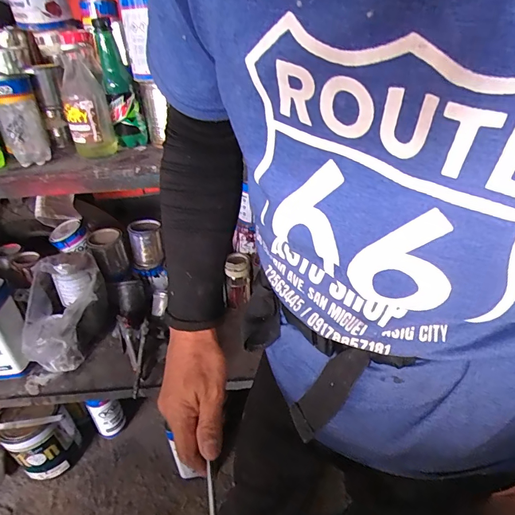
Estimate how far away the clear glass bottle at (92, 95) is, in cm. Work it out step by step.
Edge pixels: (68, 30), (98, 158)
True span ~ 21.8 cm
Span in pixels = sqrt((98 - 68)**2 + (158 - 30)**2) = 131 px
Focal length ~ 380 px
Depth = focal length * true span / span in pixels = 380 * 21.8 / 131 = 63.2 cm
